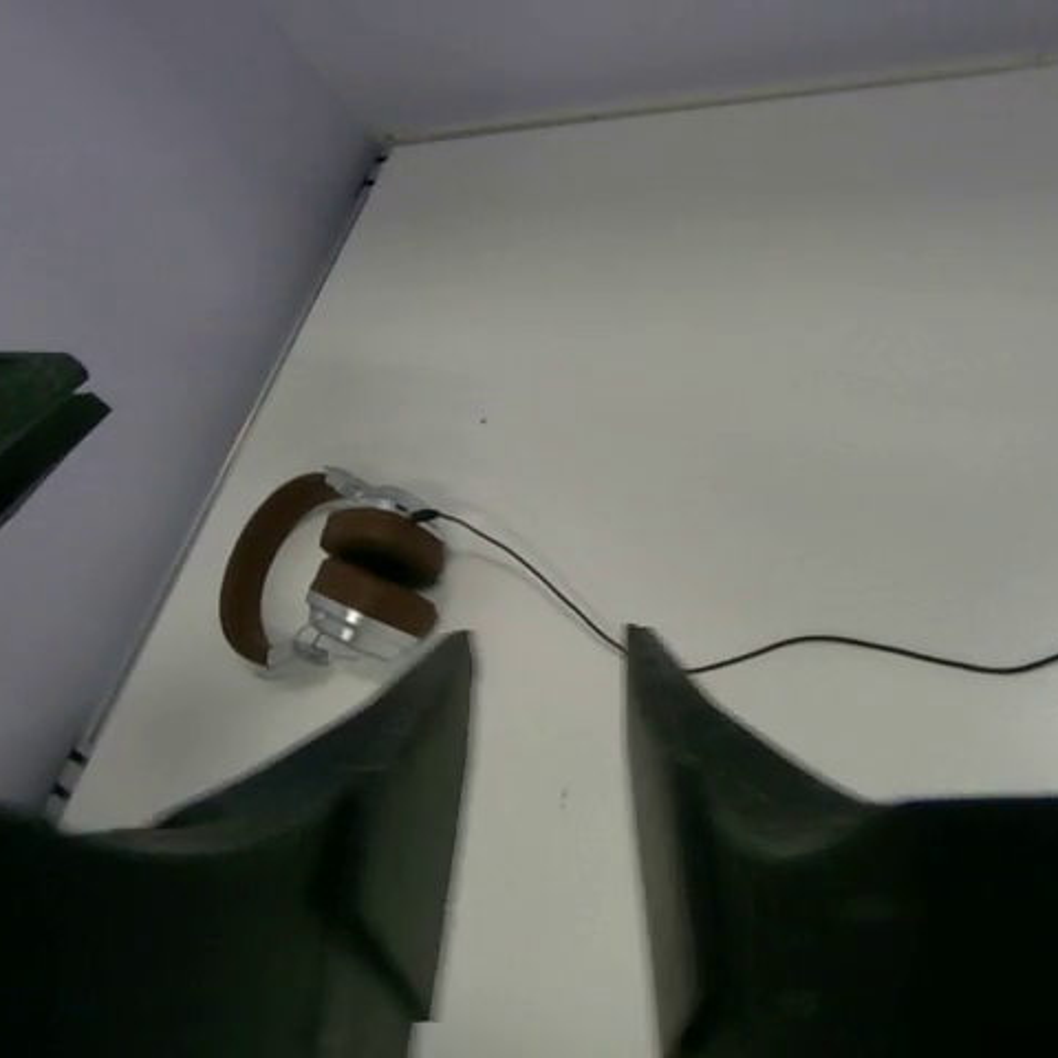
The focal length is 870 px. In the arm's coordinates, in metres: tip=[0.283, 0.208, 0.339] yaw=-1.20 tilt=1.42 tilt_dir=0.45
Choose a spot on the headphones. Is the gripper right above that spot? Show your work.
Headphones: at (371, 611)
Spot straight below the gripper: (898, 888)
Error right in the image ~ -0.269 m
Error up in the image ~ 0.169 m
Image right, in the arm's axes = (cos(yaw), sin(yaw)) = (cos(-1.20), sin(-1.20)) = (0.362, -0.932)
Image up, in the arm's axes = (-sin(yaw), cos(yaw)) = (0.932, 0.362)
Move = error right * image right + error up * image up = -0.269 * (0.362, -0.932) + 0.169 * (0.932, 0.362) = (0.060, 0.312) m
Goal = tip + move = (0.283, 0.208) + (0.060, 0.312) = (0.343, 0.520) m
Length of the move = sqrt(0.060**2 + 0.312**2) = 0.318 m
Lined up (within 0.02 m)? 0.318 >= 0.02, so no
